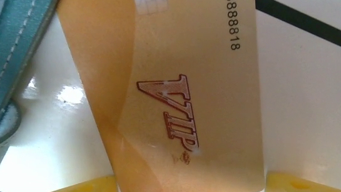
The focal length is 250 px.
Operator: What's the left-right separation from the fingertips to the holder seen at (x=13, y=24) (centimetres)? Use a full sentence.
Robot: To line the gripper up with the holder seen at (x=13, y=24), it needs to move 4.8 cm to the left.
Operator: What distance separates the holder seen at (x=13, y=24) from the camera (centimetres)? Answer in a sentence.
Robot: The camera's distance to the holder seen at (x=13, y=24) comes out to 6.5 cm.
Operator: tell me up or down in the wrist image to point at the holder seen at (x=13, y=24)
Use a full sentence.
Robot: Seen from the hand camera, aiming at the holder seen at (x=13, y=24) calls for a shift up.
